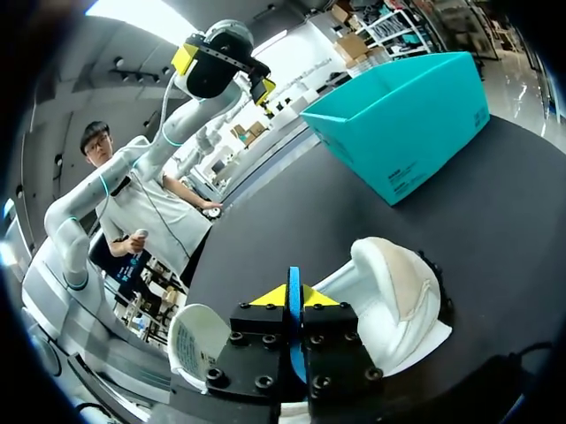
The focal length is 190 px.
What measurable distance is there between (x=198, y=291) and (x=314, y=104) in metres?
0.671

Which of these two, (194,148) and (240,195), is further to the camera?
(194,148)

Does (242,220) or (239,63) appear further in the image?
(242,220)

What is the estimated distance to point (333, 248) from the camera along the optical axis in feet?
0.883

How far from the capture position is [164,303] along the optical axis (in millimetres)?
2693

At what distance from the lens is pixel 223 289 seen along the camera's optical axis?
409 mm

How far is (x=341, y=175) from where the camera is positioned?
0.389 m

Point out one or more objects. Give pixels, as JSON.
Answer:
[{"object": "insole", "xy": [292, 276]}]

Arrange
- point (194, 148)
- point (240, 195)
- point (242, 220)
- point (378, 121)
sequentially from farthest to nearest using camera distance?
point (194, 148)
point (240, 195)
point (242, 220)
point (378, 121)

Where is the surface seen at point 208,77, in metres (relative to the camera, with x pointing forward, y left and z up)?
(0.191, 0.127, 0.205)

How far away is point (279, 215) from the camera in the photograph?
18.31 inches

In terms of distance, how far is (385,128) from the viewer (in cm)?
17.5

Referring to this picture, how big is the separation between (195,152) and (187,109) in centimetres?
138.0

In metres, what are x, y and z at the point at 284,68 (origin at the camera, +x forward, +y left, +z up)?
(3.282, 0.256, 3.461)

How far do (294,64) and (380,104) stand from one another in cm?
462.3

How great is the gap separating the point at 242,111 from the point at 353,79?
407.1 centimetres

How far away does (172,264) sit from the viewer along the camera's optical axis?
0.806 meters

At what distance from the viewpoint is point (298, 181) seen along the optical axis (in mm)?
525
